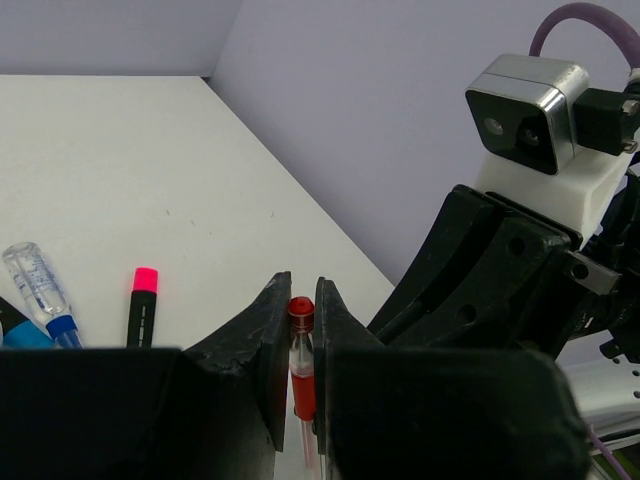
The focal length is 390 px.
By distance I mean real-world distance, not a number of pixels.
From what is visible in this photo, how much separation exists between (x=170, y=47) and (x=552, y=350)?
2.607 ft

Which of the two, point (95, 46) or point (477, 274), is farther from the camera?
point (95, 46)

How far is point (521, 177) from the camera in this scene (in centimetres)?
17.3

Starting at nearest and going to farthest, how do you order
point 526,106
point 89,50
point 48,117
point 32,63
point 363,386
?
point 363,386 → point 526,106 → point 48,117 → point 32,63 → point 89,50

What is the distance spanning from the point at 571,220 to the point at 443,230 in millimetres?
51

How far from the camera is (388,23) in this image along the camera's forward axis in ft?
2.064

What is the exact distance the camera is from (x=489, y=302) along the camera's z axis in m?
0.155

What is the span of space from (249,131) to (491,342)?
713mm

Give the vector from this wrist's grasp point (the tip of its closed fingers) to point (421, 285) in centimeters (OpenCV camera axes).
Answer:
(5.2, 0.2, 2.7)

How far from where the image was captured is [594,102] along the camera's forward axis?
0.461 ft

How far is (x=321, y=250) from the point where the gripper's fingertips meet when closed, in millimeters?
532

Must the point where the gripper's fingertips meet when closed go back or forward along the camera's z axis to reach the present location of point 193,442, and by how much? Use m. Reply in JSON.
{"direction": "back", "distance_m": 0.109}

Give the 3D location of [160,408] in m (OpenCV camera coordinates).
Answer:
(-0.013, 0.014, 0.032)

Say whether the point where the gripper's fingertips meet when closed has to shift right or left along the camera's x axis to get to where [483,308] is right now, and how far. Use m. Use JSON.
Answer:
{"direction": "right", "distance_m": 0.071}

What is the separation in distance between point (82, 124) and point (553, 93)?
2.029 ft

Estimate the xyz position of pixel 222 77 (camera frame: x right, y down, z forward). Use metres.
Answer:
(-0.212, -0.361, 0.850)

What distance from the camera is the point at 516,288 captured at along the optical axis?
0.497 feet

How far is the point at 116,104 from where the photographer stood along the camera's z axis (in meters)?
0.631

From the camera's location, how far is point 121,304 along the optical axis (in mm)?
435

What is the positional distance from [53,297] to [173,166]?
0.294m

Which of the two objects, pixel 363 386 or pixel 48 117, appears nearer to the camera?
pixel 363 386

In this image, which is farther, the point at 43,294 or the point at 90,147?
the point at 90,147

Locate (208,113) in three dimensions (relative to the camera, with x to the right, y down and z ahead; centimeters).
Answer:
(-21.5, -25.0, 75.3)

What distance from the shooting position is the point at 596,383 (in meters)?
0.403

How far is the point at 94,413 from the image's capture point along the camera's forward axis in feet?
0.101

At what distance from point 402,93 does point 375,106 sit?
0.053 metres

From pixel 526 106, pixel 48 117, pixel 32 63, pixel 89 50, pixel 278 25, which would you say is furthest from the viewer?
pixel 278 25
